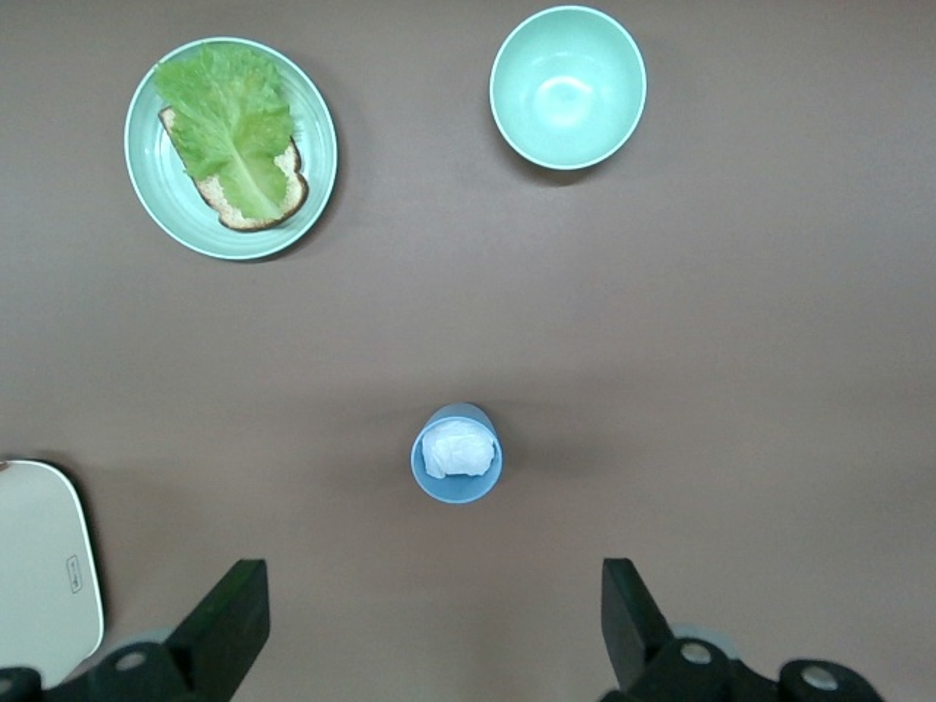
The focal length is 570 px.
Query: What's the remaining forward stroke to the blue cup at pixel (454, 489) (millimetres)? Roughly is fine. Tell me briefly.
Result: Still 350 mm.
